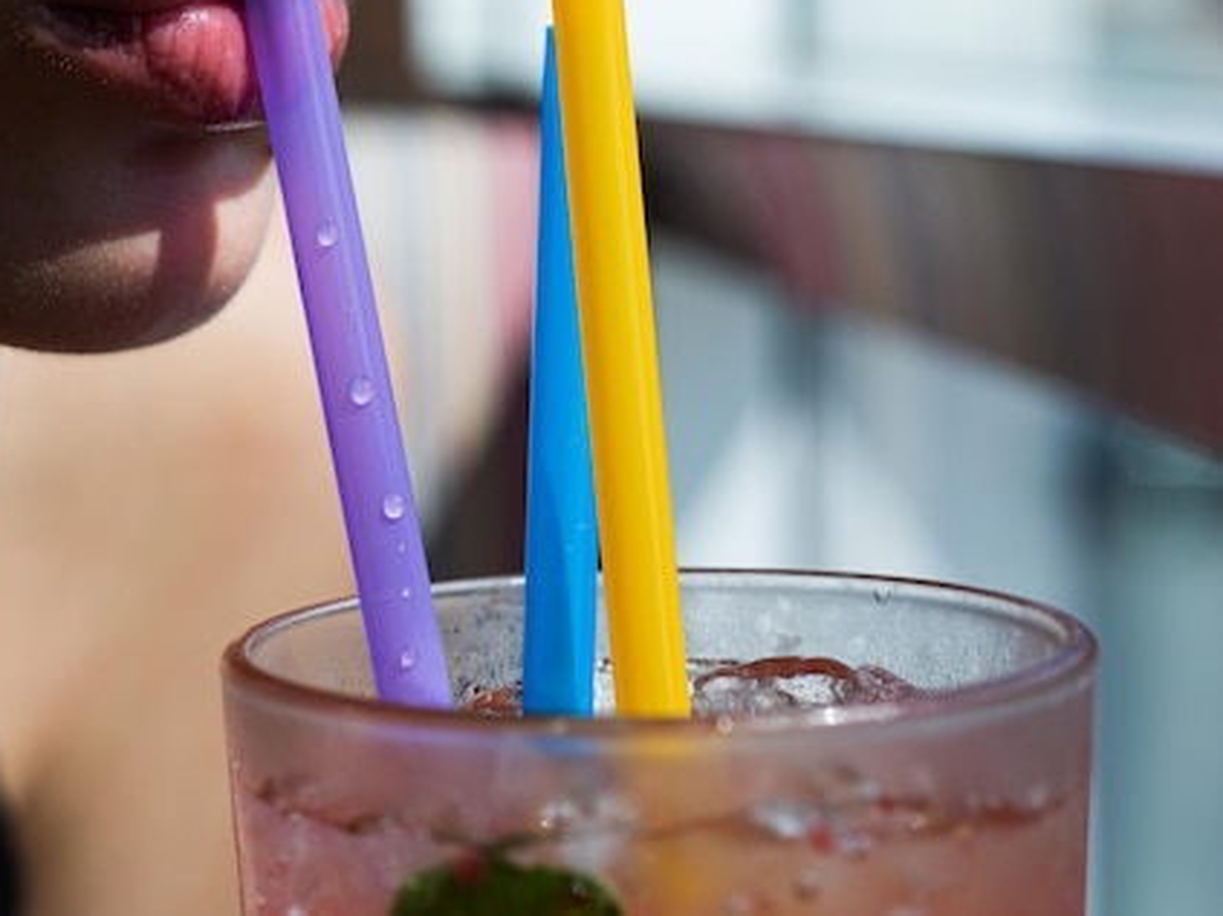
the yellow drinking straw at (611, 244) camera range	33.9 centimeters
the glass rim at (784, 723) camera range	31.8 centimeters
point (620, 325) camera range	33.7 centimeters
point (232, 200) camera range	44.3 centimeters
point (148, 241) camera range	43.1 centimeters
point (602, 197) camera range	34.0 centimeters
